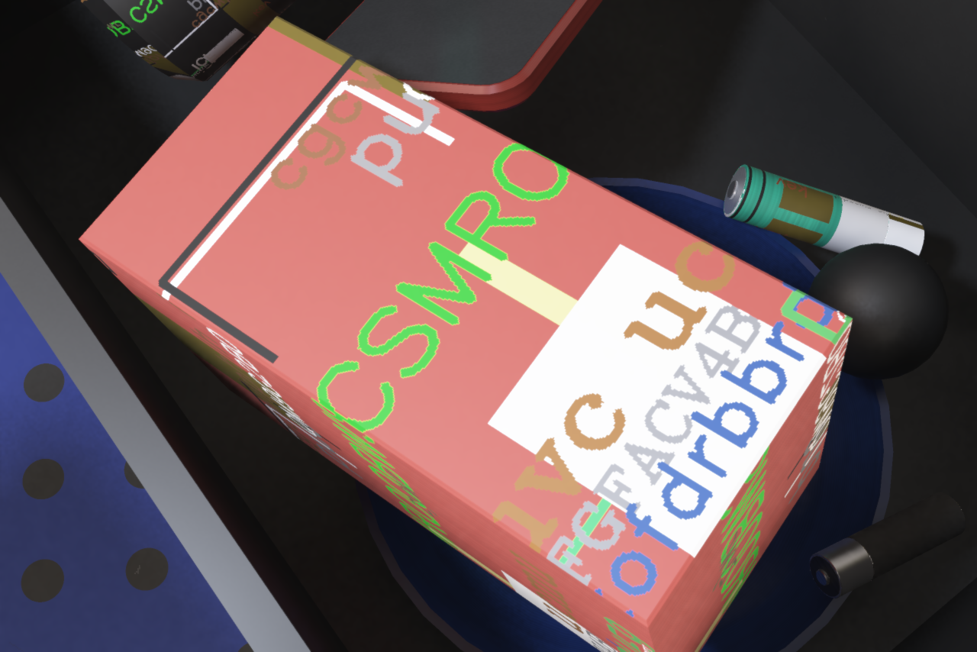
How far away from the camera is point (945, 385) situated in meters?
0.433

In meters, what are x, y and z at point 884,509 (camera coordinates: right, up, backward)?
(0.125, -0.058, -0.376)

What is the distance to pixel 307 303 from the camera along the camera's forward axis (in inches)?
9.47

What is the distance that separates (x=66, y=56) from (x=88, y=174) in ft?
0.174

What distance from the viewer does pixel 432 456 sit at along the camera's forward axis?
0.222 m

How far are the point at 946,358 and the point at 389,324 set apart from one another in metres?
0.275

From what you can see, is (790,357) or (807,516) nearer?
(790,357)

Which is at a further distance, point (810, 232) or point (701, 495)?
point (810, 232)

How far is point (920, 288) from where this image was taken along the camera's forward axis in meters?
0.356

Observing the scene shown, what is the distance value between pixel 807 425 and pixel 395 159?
101mm

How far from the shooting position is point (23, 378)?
1.412 feet

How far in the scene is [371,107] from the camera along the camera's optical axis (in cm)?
25.8

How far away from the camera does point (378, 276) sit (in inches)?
9.46

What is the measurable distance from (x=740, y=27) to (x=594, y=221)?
0.275 metres

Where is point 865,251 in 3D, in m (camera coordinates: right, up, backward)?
(0.115, 0.023, -0.366)

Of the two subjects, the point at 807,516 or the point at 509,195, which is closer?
the point at 509,195

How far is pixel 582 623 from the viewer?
0.863ft
